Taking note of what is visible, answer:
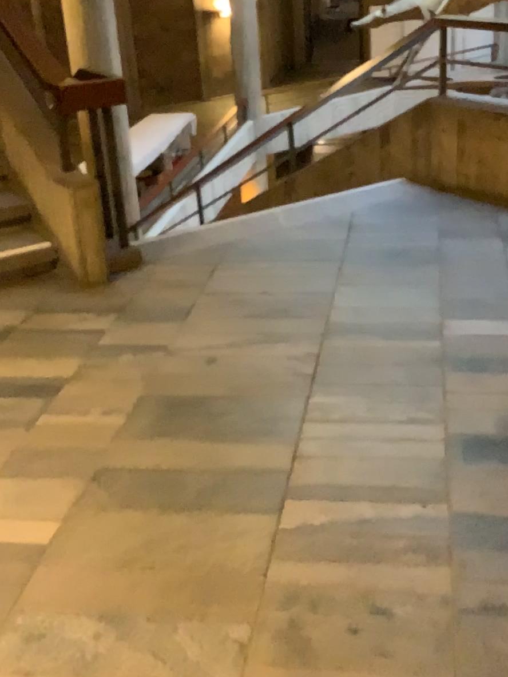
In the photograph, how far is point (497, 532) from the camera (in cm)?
243

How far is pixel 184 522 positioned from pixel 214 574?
0.80ft

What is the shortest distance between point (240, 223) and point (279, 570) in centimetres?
286

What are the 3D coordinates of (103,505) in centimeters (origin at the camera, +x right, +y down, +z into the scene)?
(-43, 47, 269)

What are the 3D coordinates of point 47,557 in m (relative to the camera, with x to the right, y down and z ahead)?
(-0.54, 0.57, 2.49)

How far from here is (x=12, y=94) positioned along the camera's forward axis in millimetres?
4616

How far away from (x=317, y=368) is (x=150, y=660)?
1461mm

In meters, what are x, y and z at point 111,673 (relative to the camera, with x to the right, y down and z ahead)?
(-0.31, 0.73, 2.11)

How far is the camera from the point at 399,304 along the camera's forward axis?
12.6 ft

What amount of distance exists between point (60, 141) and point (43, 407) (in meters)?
1.70

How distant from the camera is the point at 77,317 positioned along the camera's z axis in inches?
157

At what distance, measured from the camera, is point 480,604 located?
7.19 feet

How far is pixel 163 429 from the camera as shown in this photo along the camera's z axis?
3069 mm

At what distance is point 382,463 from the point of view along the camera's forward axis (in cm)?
277

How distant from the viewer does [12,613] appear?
2311mm

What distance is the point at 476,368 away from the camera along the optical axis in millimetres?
3268
